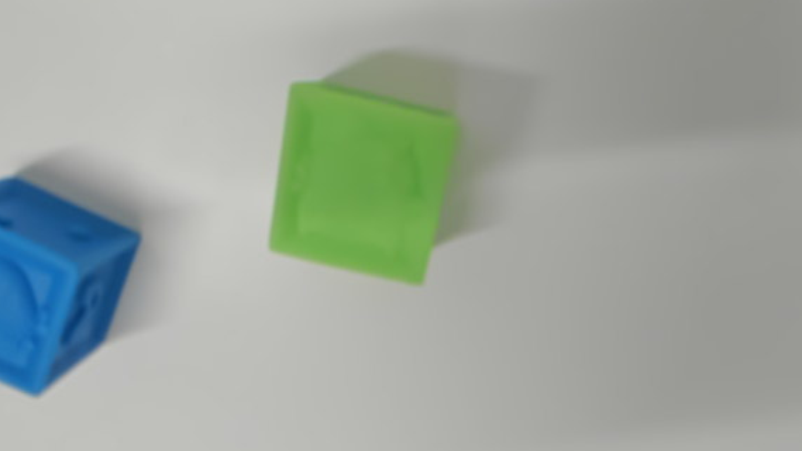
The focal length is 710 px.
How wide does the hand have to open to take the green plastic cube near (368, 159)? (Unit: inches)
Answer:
Roughly 2.0 in.
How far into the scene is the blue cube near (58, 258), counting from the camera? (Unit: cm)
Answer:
Maybe 23.8 cm.
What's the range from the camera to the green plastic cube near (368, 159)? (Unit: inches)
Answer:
The green plastic cube near (368, 159) sits about 8.9 in away.
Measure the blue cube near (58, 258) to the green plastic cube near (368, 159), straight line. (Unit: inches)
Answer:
It comes to 4.3 in.
